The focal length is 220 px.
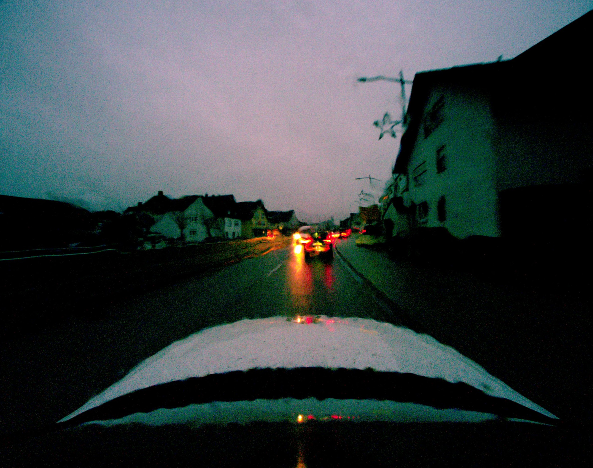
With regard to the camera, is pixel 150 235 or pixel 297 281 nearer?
pixel 297 281

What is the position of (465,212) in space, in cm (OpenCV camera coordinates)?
(807, -97, 1084)

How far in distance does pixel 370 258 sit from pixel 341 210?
11807mm

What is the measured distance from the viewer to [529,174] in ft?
28.0

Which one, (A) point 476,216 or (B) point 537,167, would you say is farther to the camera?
(A) point 476,216

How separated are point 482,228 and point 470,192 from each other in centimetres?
177

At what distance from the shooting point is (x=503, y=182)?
8.67 metres

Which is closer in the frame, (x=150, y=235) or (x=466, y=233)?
(x=466, y=233)

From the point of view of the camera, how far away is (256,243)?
2143 centimetres

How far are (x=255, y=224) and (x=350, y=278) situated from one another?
2497 inches

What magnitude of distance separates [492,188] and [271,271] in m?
9.53

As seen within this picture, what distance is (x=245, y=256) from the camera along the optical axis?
1560cm

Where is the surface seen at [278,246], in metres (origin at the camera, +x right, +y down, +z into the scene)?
(-2.67, 1.61, 26.73)

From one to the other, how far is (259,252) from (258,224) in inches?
2101

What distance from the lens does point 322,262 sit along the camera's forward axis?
42.8 feet

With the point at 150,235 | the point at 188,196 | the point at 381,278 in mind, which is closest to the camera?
the point at 381,278

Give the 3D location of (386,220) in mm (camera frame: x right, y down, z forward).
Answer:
(8246, -1133, 21327)

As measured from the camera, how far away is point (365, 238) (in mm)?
21953

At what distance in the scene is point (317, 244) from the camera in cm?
1327

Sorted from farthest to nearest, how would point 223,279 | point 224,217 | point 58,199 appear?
point 224,217 > point 58,199 > point 223,279

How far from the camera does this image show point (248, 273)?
8.84m

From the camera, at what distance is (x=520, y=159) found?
8.59m

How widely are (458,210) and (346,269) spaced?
7.23 meters
